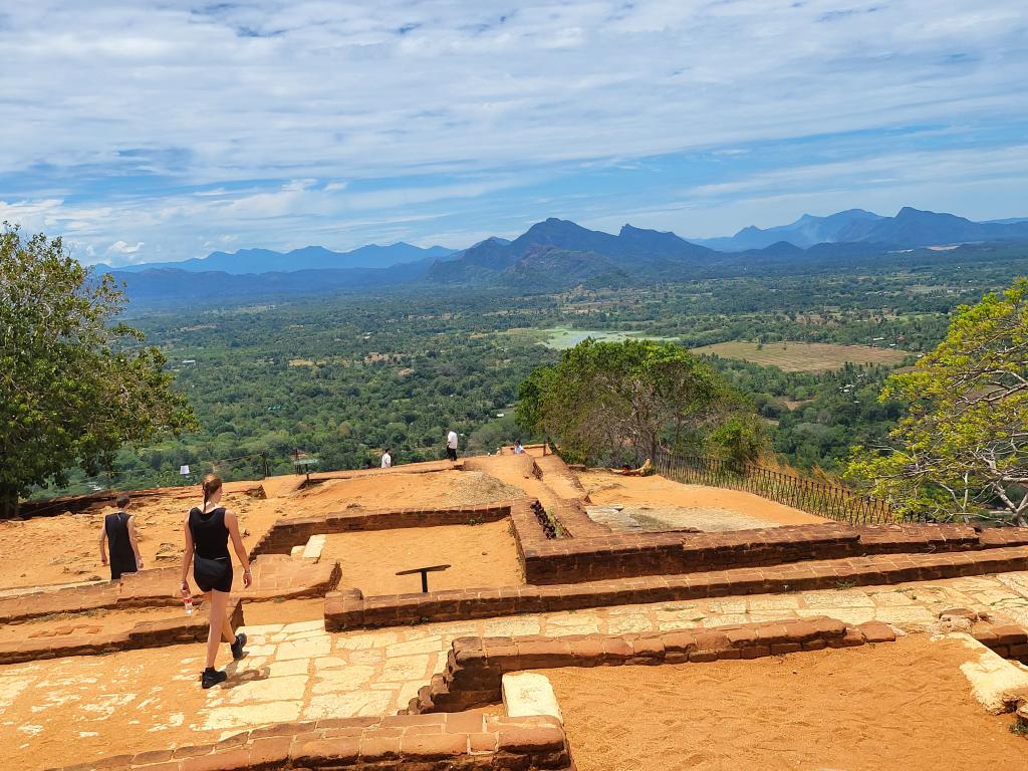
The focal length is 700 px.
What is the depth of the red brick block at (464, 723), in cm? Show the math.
Opposite edges: (447, 724), (485, 724)
Real size ~ 22.5 cm
Apparent size = 485 - 447 = 38 px
Depth = focal length * real size / apparent size = 700 * 22.5 / 38 = 414.5 cm
